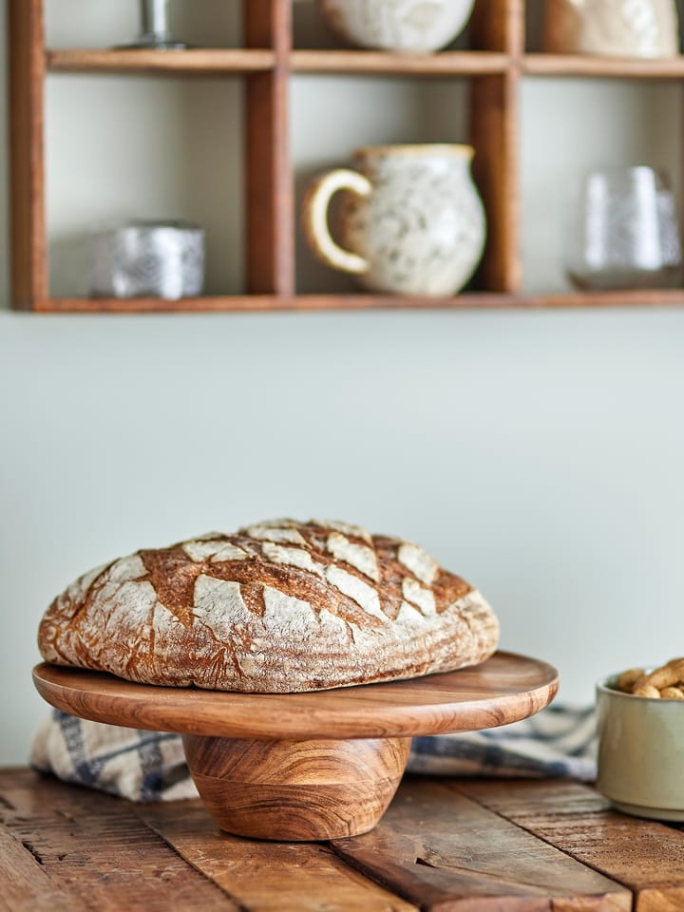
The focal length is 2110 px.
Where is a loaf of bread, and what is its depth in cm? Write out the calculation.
Location: (270, 611)
Edge pixels: (42, 622), (490, 611)
Size in pixels = sqrt((490 - 42)^2 + (622 - 611)^2) = 448 px
True size: about 28.3 cm
Depth = focal length * true size / size in pixels = 2110 * 28.3 / 448 = 133.3 cm
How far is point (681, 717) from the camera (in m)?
1.375
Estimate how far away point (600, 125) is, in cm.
164.1
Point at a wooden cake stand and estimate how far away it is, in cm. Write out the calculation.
Location: (307, 736)
Edge pixels: (48, 702), (554, 694)
Size in pixels = sqrt((554 - 48)^2 + (702 - 694)^2) = 506 px
True size: about 31.6 cm
Depth = focal length * true size / size in pixels = 2110 * 31.6 / 506 = 131.8 cm
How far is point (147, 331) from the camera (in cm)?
156.8
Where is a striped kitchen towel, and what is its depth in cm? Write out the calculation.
Location: (433, 753)
Edge pixels: (30, 761), (593, 746)
Size in pixels = sqrt((593 - 30)^2 + (761 - 746)^2) = 563 px
True size: about 39.9 cm
Depth = focal length * true size / size in pixels = 2110 * 39.9 / 563 = 149.5 cm
